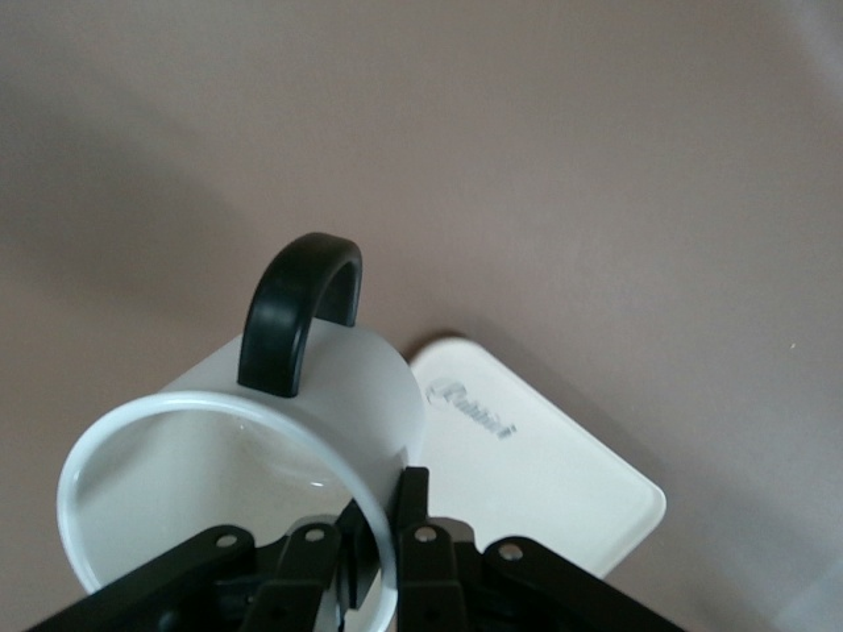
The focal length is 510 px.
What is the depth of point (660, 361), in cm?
44.2
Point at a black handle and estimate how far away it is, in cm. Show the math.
Location: (311, 279)
Edge pixels: (280, 395), (323, 235)
Apparent size = sqrt((323 - 280)^2 + (395 - 235)^2) = 166 px
Real size ≈ 4.6 cm
Depth = focal length * real size / apparent size = 510 * 4.6 / 166 = 14.1 cm
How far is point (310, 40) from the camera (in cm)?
30.9
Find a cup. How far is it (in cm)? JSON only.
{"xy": [297, 421], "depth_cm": 12.6}
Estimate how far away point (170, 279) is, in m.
0.342
